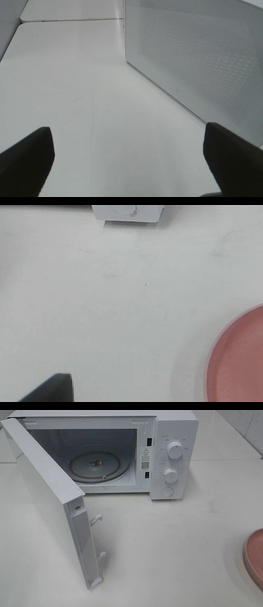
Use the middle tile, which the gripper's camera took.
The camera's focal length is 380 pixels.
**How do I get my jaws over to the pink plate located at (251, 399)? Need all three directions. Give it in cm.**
7.0 to the right, 14.6 down, 20.4 forward

